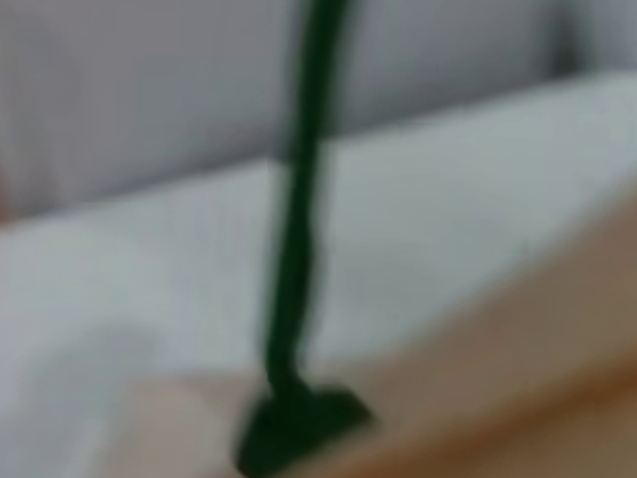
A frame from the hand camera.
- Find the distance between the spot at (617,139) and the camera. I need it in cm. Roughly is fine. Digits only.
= 81
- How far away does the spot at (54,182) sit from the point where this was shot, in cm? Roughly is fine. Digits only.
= 83
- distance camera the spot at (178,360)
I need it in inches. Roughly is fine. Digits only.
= 25
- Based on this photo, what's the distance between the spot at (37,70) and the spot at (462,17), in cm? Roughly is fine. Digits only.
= 31
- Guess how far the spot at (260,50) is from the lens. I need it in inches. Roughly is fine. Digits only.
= 33
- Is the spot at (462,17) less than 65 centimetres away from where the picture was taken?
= No
